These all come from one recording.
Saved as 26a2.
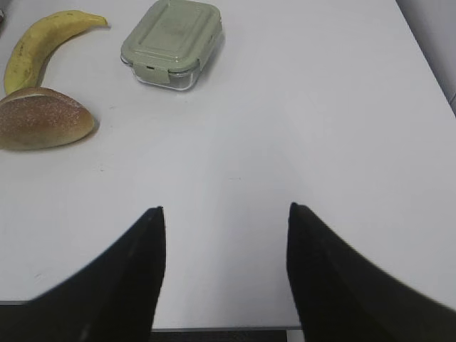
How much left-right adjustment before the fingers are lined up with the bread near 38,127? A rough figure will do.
I'd say 8 in to the left.

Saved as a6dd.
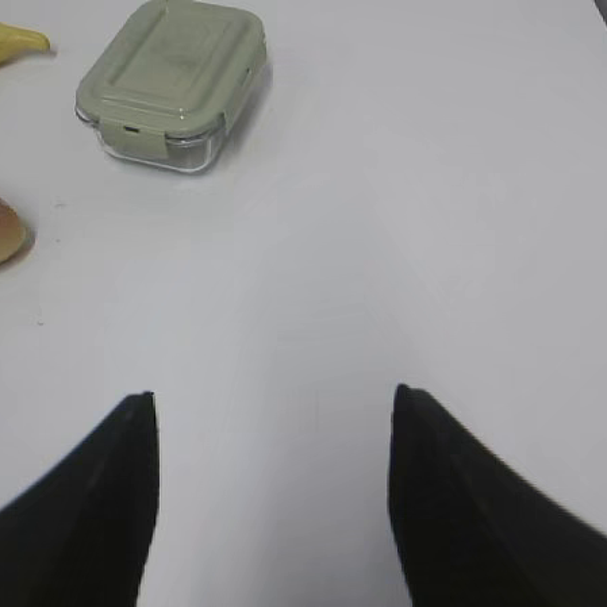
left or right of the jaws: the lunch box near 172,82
Left!

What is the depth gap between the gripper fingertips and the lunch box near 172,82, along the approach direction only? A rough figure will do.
14 in ahead.

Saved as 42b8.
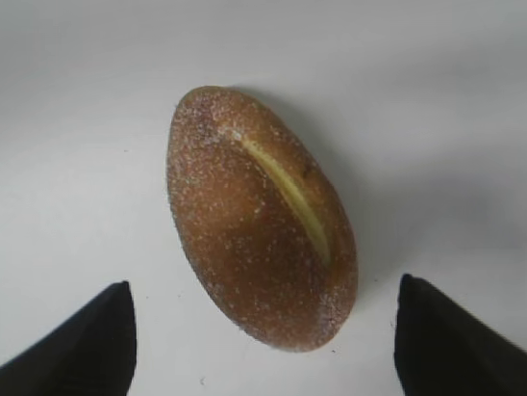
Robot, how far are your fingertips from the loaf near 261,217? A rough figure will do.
Something like 2 in.

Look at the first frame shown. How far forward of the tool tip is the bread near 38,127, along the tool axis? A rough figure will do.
Around 10 in to go.

